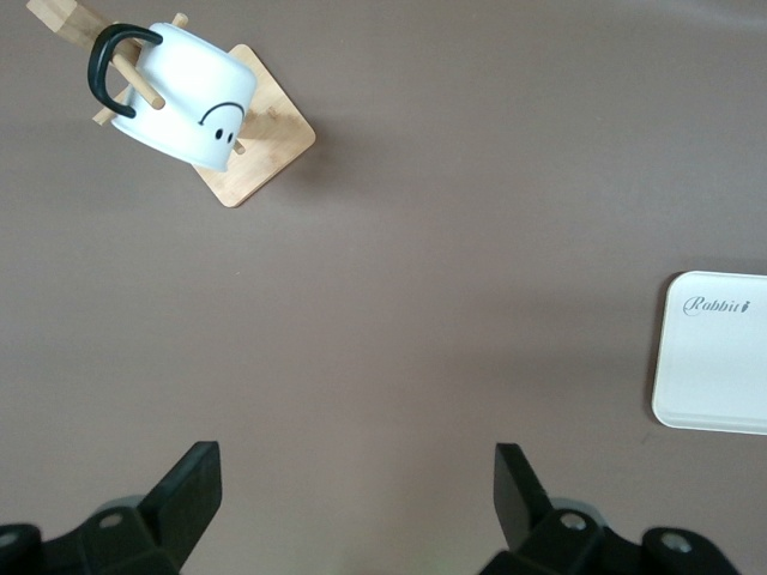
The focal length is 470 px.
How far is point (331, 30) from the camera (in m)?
0.615
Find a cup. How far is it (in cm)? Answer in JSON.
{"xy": [206, 86], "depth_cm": 34.7}
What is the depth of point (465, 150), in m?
0.626
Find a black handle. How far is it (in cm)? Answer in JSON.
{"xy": [113, 35], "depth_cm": 31.4}
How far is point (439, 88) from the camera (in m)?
0.618
